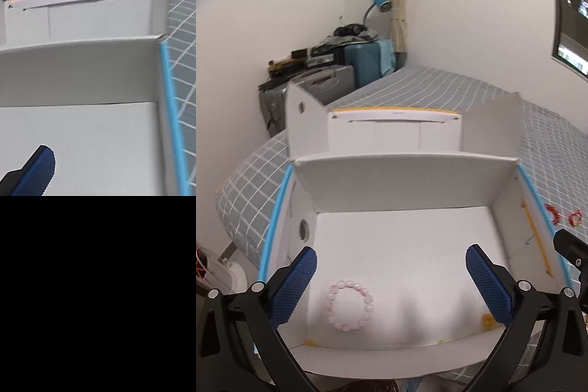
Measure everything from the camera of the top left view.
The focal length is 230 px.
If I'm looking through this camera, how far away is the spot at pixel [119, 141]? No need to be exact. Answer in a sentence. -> It's about 30 centimetres away.
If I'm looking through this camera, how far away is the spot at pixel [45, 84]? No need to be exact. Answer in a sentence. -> It's about 31 centimetres away.
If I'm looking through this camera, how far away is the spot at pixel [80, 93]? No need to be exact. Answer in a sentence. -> It's about 32 centimetres away.
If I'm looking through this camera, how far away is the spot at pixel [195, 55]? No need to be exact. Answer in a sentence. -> It's about 38 centimetres away.
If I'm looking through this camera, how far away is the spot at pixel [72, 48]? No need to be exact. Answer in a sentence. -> It's about 25 centimetres away.
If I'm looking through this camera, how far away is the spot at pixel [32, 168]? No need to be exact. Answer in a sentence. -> It's about 10 centimetres away.
